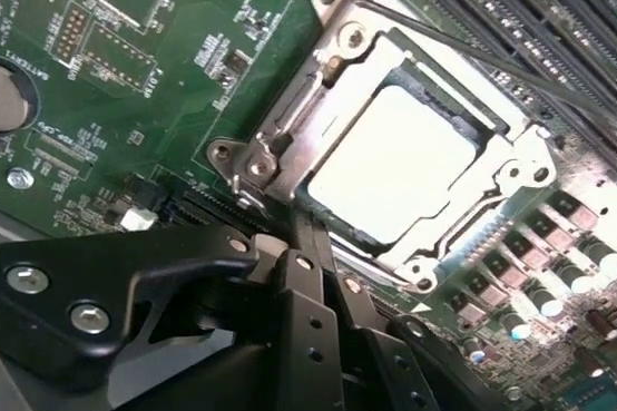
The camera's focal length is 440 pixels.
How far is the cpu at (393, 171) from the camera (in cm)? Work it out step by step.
Actual span ≈ 4.4 cm
Edges: (352, 225), (437, 114)
Span in the image = √((437 − 352)² + (225 − 114)²) = 140 px
Depth = focal length × actual span / span in the image = 440 × 4.4 / 140 = 13.8 cm
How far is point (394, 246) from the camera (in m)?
0.159
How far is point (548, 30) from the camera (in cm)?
12.7
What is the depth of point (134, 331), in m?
0.092
